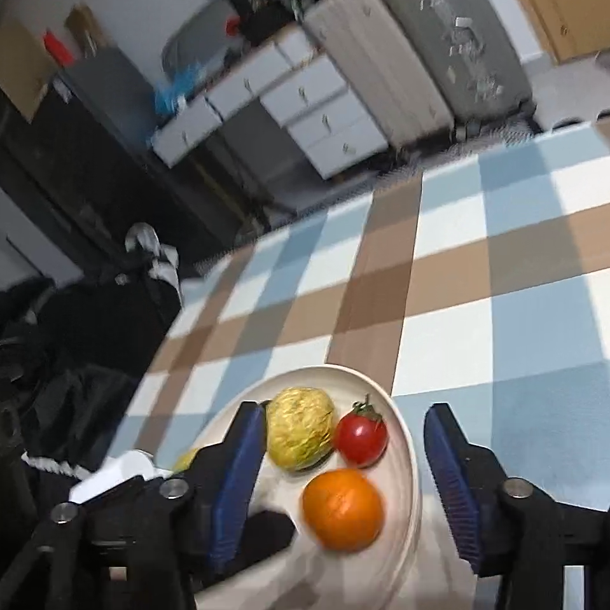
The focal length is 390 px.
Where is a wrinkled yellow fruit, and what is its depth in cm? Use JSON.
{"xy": [299, 416], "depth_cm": 21.1}
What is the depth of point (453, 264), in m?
0.29
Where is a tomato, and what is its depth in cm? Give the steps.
Location: (359, 436)
Endpoints: (346, 414), (377, 460)
Size in the image = √((377 − 346)² + (460 − 414)²) = 55 px
Actual size ≈ 3.0 cm
Distance from the camera = focal length × actual size / size in the image = 390 × 3.0 / 55 = 21.3 cm
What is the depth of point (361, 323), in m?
0.31
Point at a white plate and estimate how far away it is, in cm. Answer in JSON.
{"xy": [292, 609], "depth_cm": 17.0}
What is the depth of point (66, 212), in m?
2.13
